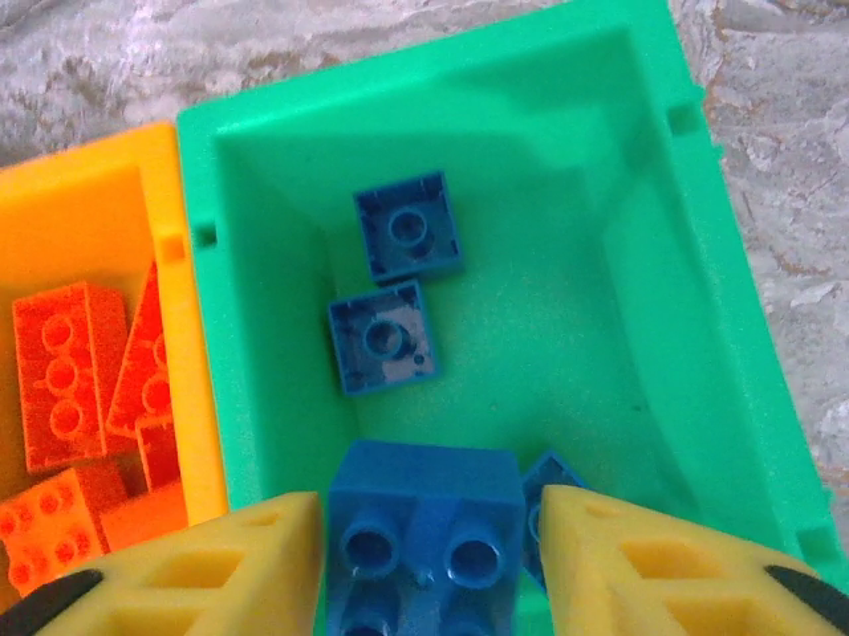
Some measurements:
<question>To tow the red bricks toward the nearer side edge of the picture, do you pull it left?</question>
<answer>Yes.</answer>
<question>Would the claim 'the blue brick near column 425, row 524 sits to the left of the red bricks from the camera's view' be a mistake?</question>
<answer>Yes.</answer>
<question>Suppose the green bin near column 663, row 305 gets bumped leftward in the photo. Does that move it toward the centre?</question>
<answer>Yes.</answer>
